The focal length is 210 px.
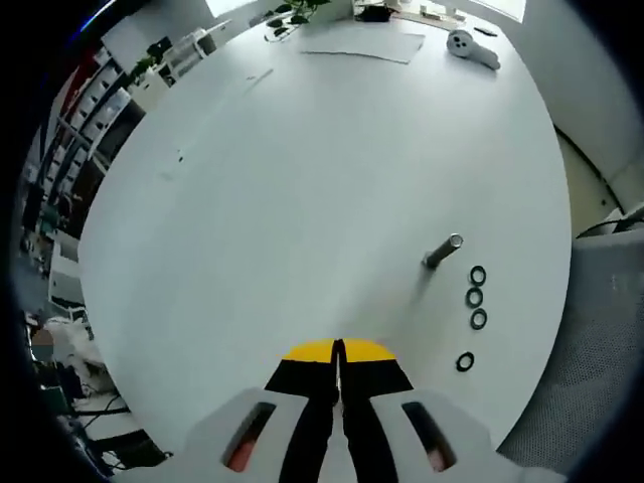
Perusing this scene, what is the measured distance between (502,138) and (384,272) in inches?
10.38

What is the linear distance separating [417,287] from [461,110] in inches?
10.41

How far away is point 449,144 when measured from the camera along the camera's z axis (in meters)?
0.209

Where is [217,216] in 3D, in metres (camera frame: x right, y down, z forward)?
(-0.137, -0.032, 0.224)

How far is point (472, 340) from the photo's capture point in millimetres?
150

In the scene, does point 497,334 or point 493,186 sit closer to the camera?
point 497,334

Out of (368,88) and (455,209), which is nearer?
(455,209)

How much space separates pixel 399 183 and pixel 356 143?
71 millimetres

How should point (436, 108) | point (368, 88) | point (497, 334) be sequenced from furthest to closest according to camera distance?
1. point (368, 88)
2. point (436, 108)
3. point (497, 334)

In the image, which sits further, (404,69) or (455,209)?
(404,69)

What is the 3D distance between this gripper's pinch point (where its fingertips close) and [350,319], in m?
0.054

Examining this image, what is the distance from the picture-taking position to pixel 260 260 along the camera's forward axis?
0.659 feet

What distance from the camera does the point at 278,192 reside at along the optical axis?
0.719ft

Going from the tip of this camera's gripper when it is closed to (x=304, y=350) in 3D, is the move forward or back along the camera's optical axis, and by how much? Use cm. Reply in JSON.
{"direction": "back", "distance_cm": 3.3}

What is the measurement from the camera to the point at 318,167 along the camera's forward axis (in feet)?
0.724

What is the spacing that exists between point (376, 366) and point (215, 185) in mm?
267

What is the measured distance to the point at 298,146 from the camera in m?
0.234

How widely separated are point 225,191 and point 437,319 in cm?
26.8

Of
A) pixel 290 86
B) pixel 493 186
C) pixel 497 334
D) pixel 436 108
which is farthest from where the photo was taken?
pixel 290 86

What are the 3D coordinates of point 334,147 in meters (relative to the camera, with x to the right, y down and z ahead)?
(0.001, -0.110, 0.226)

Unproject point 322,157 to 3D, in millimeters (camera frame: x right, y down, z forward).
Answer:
(-13, -97, 224)

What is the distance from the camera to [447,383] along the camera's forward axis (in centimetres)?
14.2

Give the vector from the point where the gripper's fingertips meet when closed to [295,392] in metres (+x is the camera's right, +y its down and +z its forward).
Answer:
(-0.012, 0.005, -0.059)

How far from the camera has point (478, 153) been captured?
0.658ft

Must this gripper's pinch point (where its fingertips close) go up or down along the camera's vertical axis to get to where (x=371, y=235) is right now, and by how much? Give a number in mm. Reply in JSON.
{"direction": "up", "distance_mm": 58}

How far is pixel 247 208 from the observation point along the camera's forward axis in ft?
0.721

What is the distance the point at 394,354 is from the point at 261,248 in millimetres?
161
